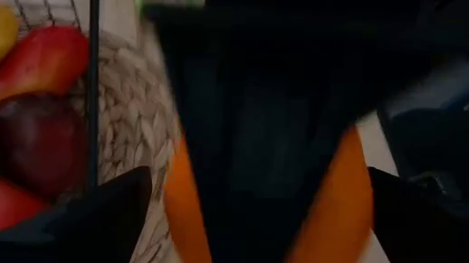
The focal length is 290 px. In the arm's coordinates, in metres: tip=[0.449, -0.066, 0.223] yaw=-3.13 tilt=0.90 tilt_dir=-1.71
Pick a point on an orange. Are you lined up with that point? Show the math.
Orange: at (340, 229)
Where the gripper would land if it went straight down: (260, 183)
Gap right in the picture ≈ 0.011 m
Gap up in the picture ≈ -0.023 m
Picture right, in the arm's axes = (cos(yaw), sin(yaw)) = (cos(-3.13), sin(-3.13)) = (-1.000, -0.012)
Picture up, in the arm's axes = (-sin(yaw), cos(yaw)) = (0.012, -1.000)
Move = gap right × picture right + gap up × picture up = 0.011 × (-1.000, -0.012) + (-0.023) × (0.012, -1.000) = (-0.011, 0.023) m
Goal = tip + move = (0.449, -0.066) + (-0.011, 0.023) = (0.438, -0.043) m
Distance to move = √((-0.011)² + 0.023²) = 0.025 m
Lined up (within 0.02 m)? 0.025 ≥ 0.02, so no
